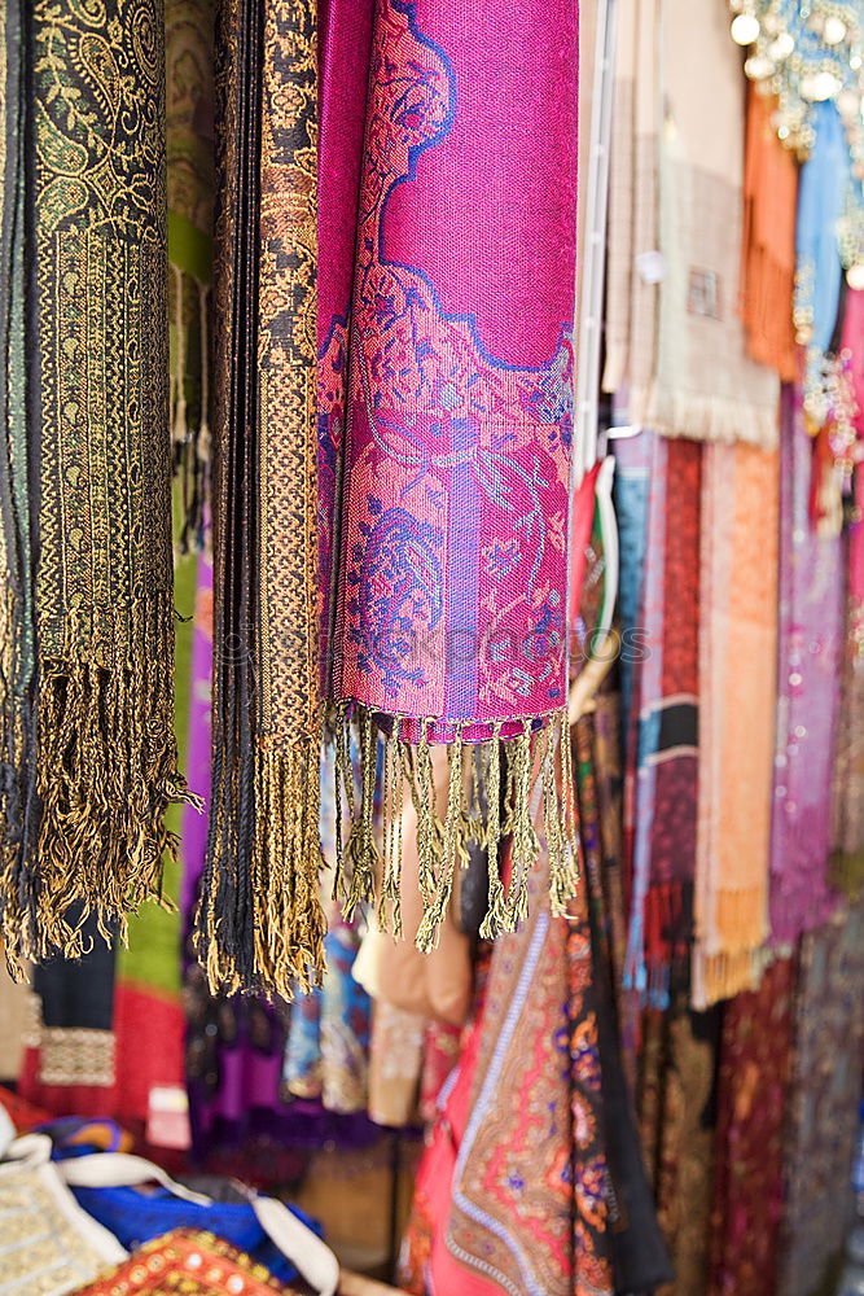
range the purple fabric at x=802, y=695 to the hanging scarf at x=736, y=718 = 0.7 ft.
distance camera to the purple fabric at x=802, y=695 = 6.1 ft.
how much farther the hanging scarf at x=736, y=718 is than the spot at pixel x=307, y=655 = 2.4 ft.
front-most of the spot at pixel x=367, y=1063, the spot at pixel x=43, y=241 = The spot at pixel x=43, y=241.
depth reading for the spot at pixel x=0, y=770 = 3.0 ft.
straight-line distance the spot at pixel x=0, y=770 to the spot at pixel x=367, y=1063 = 2.6 ft.
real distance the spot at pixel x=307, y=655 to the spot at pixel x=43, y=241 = 1.0 ft.
